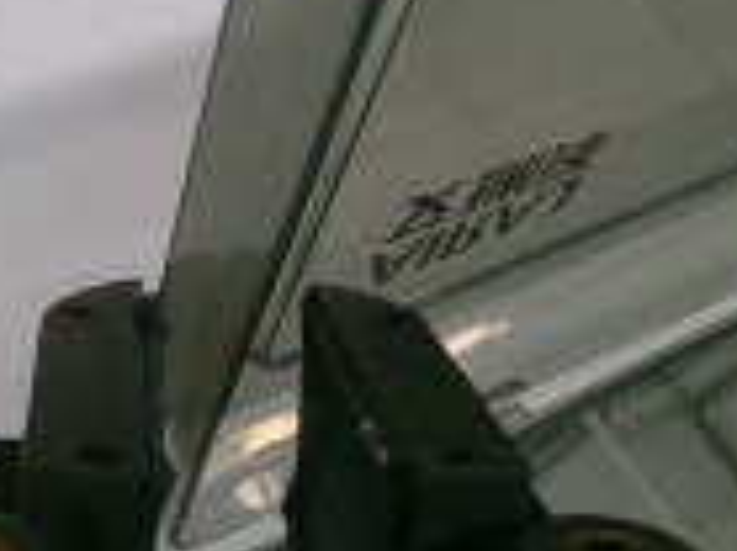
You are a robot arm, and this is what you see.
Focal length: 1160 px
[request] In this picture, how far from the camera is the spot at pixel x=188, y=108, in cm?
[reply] 20.3 centimeters
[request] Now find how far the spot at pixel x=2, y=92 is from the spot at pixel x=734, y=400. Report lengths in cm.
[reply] 12.9 centimeters
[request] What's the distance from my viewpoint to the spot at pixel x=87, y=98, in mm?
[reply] 198 millimeters
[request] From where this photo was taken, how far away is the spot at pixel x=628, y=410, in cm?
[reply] 19.4 centimeters
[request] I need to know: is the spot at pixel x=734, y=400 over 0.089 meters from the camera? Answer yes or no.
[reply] yes
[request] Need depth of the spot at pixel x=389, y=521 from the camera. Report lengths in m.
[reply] 0.081 meters
